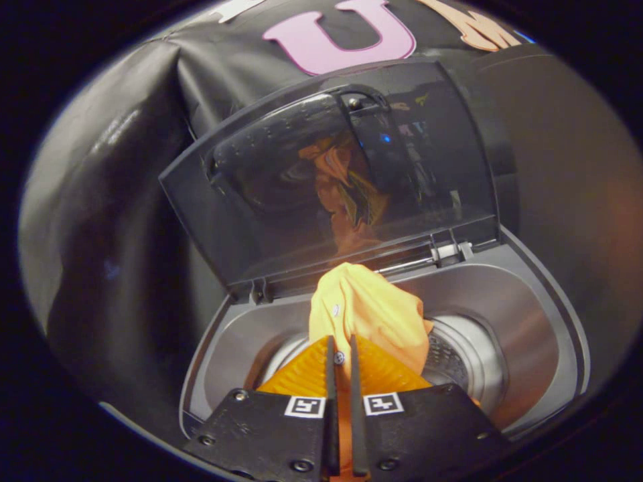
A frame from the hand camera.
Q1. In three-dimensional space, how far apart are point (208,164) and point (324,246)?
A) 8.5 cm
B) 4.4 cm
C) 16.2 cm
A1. C) 16.2 cm

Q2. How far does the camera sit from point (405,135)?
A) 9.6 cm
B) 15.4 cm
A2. B) 15.4 cm

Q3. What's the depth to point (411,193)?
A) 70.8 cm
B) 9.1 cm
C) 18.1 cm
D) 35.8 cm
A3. C) 18.1 cm

